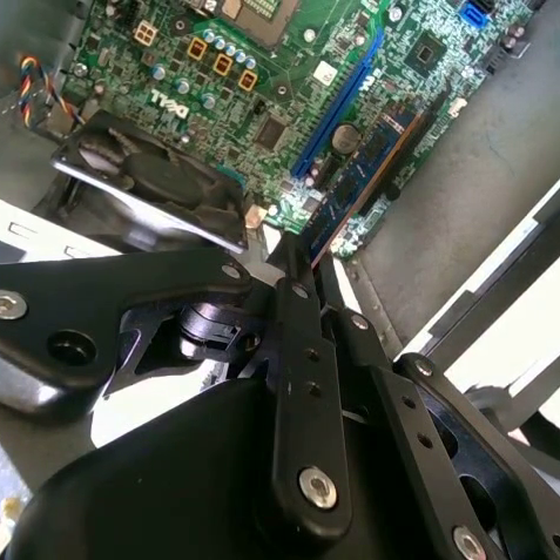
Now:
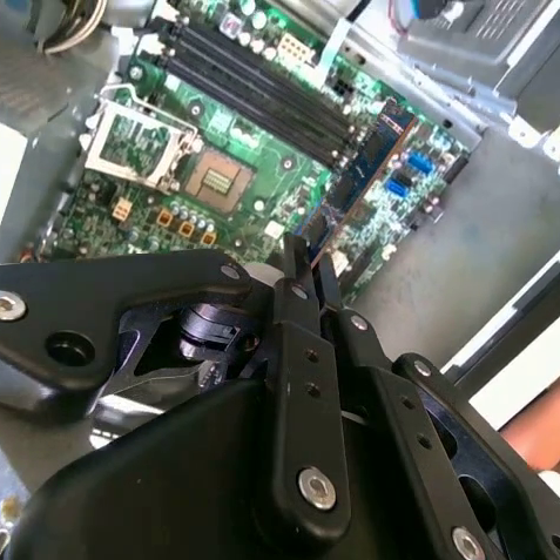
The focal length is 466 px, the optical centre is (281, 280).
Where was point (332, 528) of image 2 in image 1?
on the gripper
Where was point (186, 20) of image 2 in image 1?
out of view
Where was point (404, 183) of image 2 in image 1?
[484, 7]
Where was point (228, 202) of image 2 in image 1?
[272, 30]
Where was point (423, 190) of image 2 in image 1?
[503, 22]
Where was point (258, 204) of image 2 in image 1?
[309, 35]
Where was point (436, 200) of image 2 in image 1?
[520, 31]
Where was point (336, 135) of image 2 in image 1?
out of view
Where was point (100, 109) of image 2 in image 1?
out of view
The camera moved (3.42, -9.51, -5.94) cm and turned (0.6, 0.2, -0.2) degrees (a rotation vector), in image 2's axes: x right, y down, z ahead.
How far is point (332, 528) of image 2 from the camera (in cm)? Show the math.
In image 1: it moves with the camera, so can't triangulate
Estimated depth ≈ 5.9 cm
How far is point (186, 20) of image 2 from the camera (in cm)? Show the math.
In image 1: out of view, so can't triangulate
Estimated depth ≈ 28.3 cm
